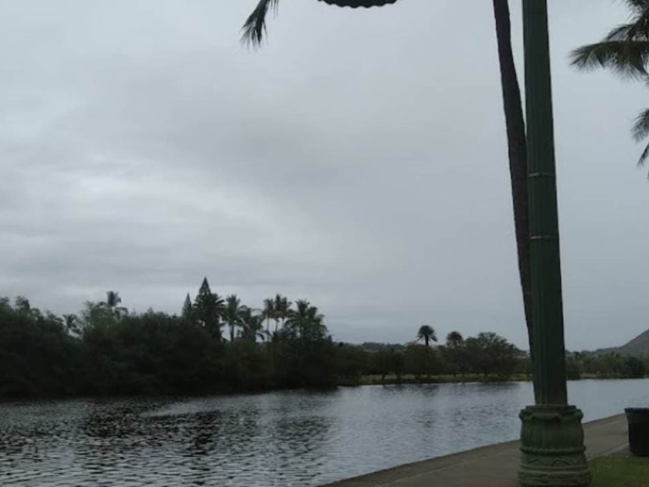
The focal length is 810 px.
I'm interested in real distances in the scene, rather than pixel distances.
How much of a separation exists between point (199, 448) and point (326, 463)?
268 inches

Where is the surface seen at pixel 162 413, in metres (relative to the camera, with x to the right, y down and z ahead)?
(-9.63, 10.15, 48.88)

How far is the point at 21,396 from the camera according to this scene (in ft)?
250

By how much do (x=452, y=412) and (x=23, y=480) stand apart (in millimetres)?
29659

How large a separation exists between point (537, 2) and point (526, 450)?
9.71 ft

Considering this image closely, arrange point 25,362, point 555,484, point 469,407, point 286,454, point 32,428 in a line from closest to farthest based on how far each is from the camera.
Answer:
point 555,484
point 286,454
point 32,428
point 469,407
point 25,362

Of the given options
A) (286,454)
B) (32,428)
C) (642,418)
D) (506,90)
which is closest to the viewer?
(506,90)

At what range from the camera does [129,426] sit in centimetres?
3826

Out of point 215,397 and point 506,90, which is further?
point 215,397

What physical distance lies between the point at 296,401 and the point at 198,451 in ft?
125

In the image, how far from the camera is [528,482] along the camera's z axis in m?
5.20

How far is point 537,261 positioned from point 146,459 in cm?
2111

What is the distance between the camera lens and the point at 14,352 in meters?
76.0

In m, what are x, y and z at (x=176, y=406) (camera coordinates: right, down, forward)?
(-10.68, 11.73, 59.15)

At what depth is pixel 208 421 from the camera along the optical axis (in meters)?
41.1

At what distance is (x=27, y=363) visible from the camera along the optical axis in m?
76.7

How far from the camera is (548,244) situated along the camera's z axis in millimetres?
5177

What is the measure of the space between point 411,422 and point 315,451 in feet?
42.9

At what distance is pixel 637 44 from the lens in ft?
60.8

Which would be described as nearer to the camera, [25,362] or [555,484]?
[555,484]

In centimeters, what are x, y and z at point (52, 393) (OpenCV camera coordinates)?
(-2604, 1440, 7913)

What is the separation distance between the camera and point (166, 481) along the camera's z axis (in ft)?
63.3

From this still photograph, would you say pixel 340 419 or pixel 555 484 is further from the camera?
pixel 340 419
